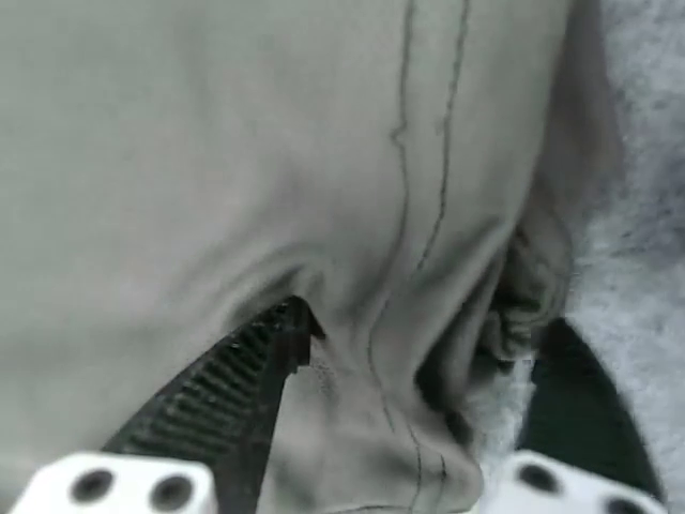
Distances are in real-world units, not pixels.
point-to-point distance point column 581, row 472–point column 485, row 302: 1.8 inches
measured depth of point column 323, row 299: 5.0 inches
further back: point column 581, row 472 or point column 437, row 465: point column 437, row 465
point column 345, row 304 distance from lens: 5.0 inches
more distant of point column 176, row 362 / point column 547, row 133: point column 176, row 362
